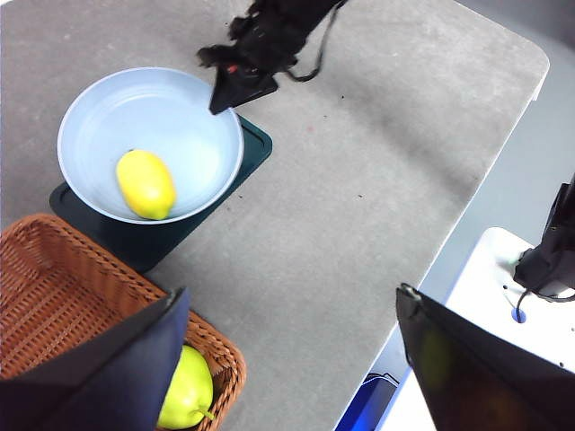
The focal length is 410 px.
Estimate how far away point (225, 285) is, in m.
0.490
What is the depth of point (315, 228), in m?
0.543
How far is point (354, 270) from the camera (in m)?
0.520
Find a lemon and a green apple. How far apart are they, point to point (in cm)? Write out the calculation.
Lemon: pixel (145, 179), depth ~ 46.4 cm
Green apple: pixel (190, 391), depth ~ 7.1 cm
Difference across the image ~ 16.8 cm
Depth difference = 46.4 - 7.1 = 39.3 cm
Distance = sqrt(difference across the image**2 + depth difference**2) = sqrt(16.8**2 + 39.3**2) = 42.7 cm
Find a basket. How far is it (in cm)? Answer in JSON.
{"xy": [66, 291], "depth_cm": 45.9}
